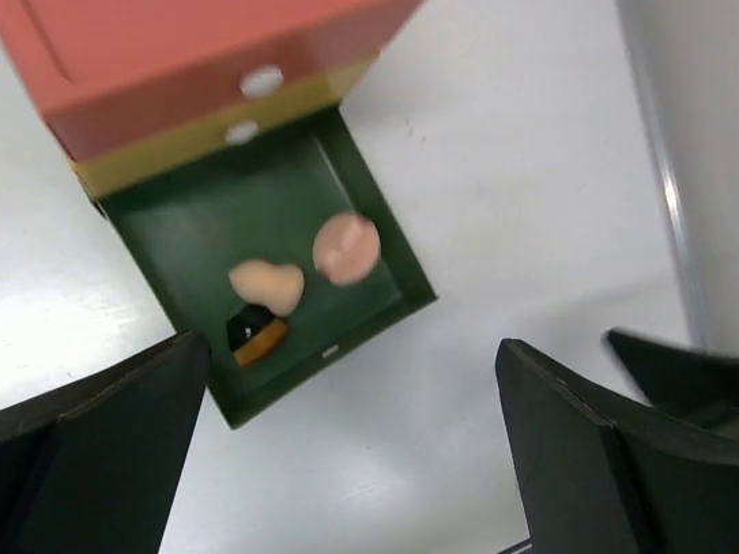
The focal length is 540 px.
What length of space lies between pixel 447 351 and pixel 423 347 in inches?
0.93

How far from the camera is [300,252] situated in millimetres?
446

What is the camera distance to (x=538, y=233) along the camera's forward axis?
536 mm

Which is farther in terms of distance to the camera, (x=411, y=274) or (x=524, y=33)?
(x=524, y=33)

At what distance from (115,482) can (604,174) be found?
0.582 metres

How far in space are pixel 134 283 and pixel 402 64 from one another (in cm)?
30.5

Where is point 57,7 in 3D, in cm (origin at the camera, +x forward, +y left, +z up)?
(19.8, 11.5, 10.0)

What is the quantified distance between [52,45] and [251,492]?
13.32 inches

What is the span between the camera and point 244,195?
43.4 centimetres

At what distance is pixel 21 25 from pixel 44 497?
0.606 feet

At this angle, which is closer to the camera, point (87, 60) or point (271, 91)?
point (87, 60)

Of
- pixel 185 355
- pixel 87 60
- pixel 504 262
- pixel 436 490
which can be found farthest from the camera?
pixel 504 262

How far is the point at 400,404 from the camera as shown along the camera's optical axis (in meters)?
0.468

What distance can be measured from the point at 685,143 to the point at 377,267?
43.5cm

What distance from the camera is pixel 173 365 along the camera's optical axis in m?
0.127

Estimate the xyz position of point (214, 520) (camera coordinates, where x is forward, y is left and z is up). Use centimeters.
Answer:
(40.6, 12.0, -18.8)

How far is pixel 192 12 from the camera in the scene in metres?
0.215

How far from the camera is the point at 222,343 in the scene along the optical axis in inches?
16.45

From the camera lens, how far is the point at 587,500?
86 mm

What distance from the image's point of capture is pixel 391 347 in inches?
18.50

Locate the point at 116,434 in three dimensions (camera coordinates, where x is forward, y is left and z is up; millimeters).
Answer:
(100, 48, -30)

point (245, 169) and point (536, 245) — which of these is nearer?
point (245, 169)

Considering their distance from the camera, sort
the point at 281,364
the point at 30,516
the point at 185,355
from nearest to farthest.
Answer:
1. the point at 30,516
2. the point at 185,355
3. the point at 281,364
